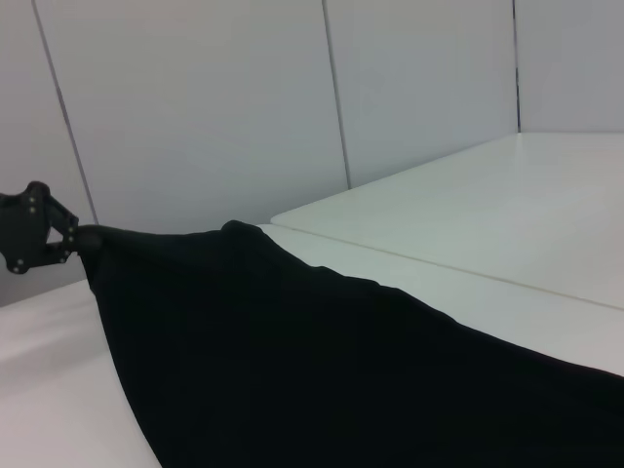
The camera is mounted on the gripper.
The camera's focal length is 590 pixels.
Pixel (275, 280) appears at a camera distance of 583 mm.
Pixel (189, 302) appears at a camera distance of 556 mm.
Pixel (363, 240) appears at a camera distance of 695 mm.
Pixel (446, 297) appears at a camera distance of 507 mm.
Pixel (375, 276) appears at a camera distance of 579 mm.
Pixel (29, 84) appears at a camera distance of 735 mm.
